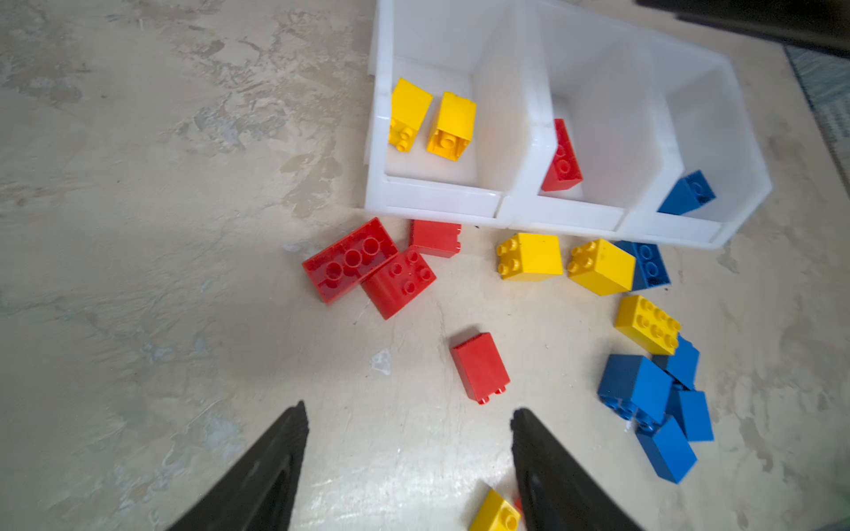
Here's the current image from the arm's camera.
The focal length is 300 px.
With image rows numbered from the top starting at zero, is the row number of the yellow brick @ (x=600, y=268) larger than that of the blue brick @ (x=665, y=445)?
No.
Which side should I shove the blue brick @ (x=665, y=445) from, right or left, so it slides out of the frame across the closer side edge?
Left.
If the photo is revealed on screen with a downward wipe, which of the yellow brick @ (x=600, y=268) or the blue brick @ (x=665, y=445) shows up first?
The yellow brick.
